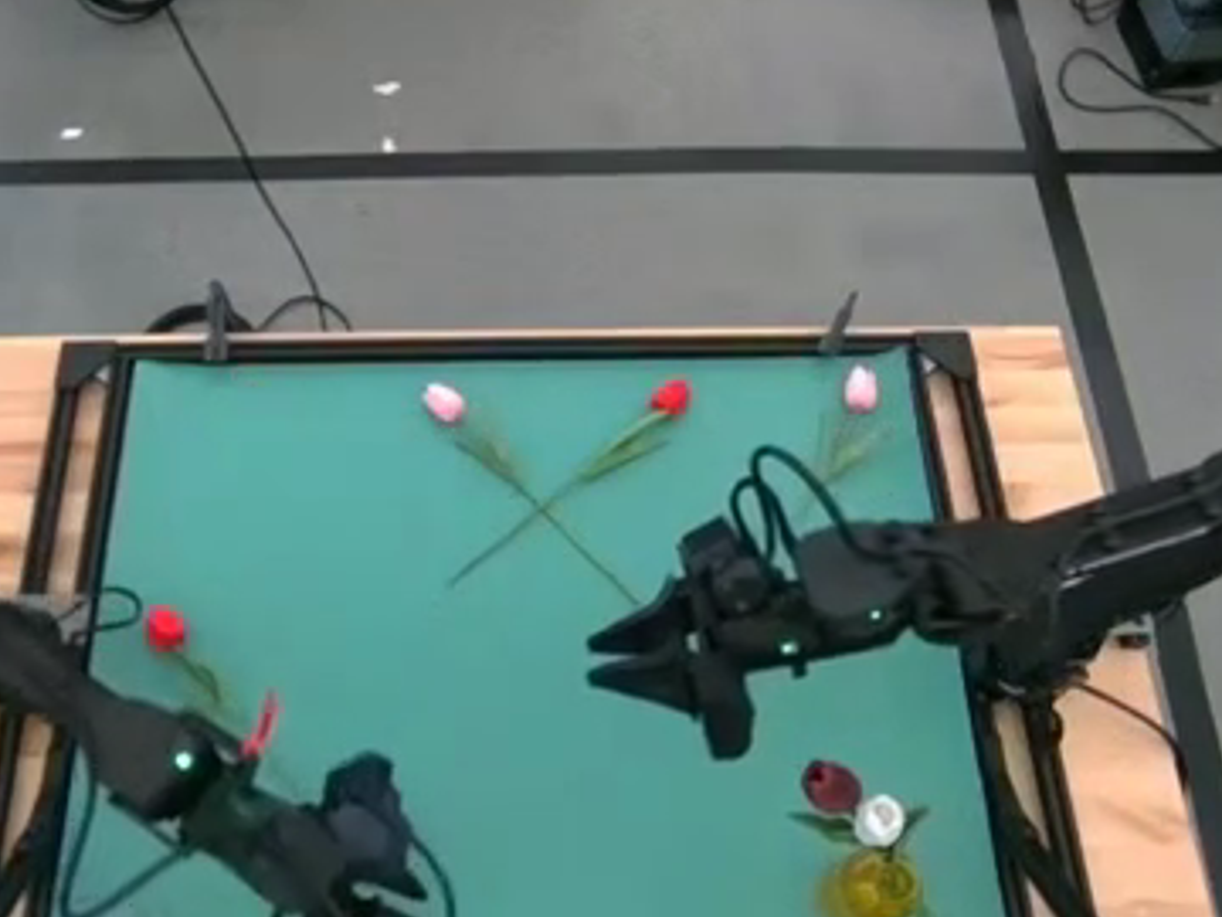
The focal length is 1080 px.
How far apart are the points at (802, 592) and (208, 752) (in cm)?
41.2
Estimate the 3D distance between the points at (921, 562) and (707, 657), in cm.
14.0
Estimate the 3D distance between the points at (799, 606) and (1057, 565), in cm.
16.3
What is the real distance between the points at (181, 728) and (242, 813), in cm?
7.7
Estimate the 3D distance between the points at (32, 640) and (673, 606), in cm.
42.7
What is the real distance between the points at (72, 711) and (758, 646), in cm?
44.7
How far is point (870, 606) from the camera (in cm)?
62.9
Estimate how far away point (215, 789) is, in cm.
71.6
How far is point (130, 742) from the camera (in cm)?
70.6
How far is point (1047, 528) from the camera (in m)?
0.699
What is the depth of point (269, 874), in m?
0.676
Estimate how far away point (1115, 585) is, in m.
0.844
